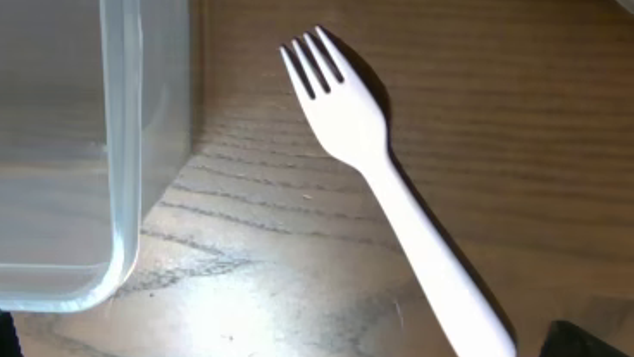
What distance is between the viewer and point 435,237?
229 millimetres

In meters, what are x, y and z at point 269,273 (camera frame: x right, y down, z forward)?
(-0.021, 0.040, 0.239)

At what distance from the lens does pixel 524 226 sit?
0.228 m

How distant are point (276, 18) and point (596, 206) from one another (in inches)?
5.63

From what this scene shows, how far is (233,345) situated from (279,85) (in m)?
0.117

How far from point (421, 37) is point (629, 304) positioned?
13.5 cm

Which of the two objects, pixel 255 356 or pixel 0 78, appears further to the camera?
pixel 255 356

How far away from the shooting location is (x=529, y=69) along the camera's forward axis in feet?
0.697

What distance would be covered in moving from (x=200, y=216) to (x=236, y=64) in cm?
6.5

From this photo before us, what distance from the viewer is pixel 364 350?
0.246 meters

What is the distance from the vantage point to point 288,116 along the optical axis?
221 millimetres

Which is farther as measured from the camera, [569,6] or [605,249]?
[605,249]

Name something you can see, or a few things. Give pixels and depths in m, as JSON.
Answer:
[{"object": "white fork", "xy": [397, 218], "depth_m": 0.228}]

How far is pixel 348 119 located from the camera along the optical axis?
0.701ft

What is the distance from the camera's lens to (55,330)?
0.251 m

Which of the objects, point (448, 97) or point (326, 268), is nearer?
point (448, 97)

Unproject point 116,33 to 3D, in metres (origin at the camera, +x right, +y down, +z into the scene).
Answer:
(-0.078, -0.056, 0.210)

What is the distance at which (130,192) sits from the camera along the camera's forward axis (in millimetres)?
137
